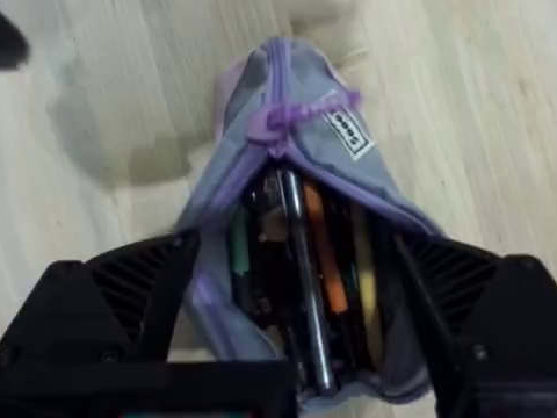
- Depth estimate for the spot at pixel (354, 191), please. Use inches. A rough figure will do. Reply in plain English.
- The photo places the spot at pixel (354, 191) at a depth of 8 in.
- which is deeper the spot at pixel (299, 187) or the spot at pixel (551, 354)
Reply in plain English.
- Between the spot at pixel (299, 187) and the spot at pixel (551, 354), the object deeper in the scene is the spot at pixel (299, 187).
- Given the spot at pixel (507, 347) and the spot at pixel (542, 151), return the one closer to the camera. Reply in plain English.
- Checking the spot at pixel (507, 347) against the spot at pixel (542, 151), the one with less depth is the spot at pixel (507, 347).
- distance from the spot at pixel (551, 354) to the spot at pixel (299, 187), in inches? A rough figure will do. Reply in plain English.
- The estimated distance from the spot at pixel (299, 187) to the spot at pixel (551, 354) is 5 in.
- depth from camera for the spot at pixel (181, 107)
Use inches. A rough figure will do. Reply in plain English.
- By my estimate, the spot at pixel (181, 107) is 11 in from the camera.
